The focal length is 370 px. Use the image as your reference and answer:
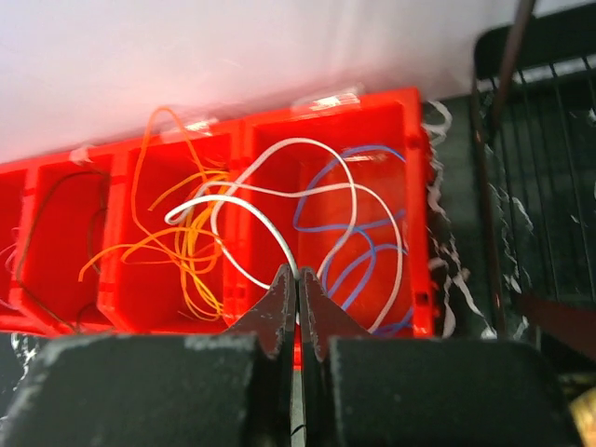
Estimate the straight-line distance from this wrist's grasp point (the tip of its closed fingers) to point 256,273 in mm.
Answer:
102

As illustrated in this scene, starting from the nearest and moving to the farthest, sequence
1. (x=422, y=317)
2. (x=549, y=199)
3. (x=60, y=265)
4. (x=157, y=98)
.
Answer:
(x=422, y=317) < (x=549, y=199) < (x=157, y=98) < (x=60, y=265)

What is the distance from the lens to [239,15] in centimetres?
19.3

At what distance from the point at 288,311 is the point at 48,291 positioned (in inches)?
13.97

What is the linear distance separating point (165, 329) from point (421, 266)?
0.221 metres

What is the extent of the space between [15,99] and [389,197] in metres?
0.286

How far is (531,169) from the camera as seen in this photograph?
25.1cm

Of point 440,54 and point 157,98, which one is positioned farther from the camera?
point 157,98

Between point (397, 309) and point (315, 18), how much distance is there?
199 millimetres

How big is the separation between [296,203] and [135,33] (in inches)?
6.53

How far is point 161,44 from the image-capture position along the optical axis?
0.213 meters

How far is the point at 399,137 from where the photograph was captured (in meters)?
0.260

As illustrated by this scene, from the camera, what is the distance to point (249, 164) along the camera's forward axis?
25.2cm

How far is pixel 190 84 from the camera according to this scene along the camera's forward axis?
9.94 inches

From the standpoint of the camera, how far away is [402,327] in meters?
0.263

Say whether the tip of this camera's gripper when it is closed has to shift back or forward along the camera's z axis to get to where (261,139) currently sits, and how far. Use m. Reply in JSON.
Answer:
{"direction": "forward", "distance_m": 0.110}

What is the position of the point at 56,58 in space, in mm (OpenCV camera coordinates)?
(-150, -103, 220)

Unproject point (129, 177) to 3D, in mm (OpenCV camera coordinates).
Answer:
(-143, -42, 301)

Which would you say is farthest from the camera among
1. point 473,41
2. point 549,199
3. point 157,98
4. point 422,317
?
point 157,98

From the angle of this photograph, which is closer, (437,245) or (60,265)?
(437,245)

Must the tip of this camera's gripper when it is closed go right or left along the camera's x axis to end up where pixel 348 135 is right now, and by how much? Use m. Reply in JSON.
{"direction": "right", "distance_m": 0.036}

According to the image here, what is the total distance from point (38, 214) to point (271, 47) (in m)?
0.284

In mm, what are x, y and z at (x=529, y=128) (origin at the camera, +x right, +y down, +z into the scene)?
(160, -70, 253)

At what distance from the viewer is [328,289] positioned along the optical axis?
293 mm

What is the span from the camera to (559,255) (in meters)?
0.237

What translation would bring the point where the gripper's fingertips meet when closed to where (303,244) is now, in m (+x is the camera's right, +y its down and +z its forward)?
(0.003, -0.005, 0.158)
